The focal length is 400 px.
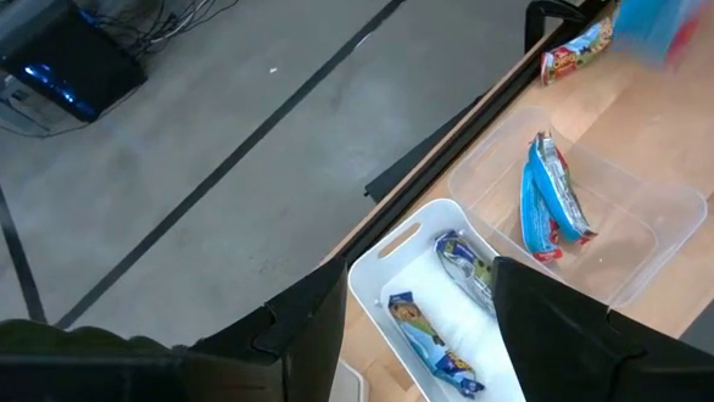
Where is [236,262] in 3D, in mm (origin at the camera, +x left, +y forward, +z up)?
(493, 1638, -254)

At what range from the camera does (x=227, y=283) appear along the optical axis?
1606 mm

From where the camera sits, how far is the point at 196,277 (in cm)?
167.2

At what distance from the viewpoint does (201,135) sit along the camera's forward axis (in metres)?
2.081

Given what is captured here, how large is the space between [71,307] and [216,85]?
4.308 feet

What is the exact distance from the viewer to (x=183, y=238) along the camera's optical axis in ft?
5.898

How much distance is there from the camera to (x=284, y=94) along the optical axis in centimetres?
201.4

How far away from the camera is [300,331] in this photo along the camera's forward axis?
2.60 inches

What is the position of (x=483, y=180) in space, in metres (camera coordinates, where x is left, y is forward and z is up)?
(-0.159, 0.491, 0.025)

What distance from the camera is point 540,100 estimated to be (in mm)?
518

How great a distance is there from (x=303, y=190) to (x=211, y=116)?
0.813m

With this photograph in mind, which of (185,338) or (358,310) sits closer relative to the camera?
(358,310)

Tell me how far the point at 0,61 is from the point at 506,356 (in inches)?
109.30

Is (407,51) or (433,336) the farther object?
(407,51)

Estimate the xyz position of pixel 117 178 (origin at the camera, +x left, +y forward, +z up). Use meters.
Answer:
(1.285, 2.153, 0.121)

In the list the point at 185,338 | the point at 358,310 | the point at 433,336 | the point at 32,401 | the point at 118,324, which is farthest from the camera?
the point at 118,324

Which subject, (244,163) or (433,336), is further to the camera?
(244,163)

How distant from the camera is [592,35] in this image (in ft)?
1.675

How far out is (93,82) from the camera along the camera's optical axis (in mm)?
2394

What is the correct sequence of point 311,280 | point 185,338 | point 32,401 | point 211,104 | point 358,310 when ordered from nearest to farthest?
point 32,401, point 311,280, point 358,310, point 185,338, point 211,104

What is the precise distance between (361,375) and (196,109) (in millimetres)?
2104

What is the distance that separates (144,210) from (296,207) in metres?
0.856

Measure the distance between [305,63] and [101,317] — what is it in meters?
1.520
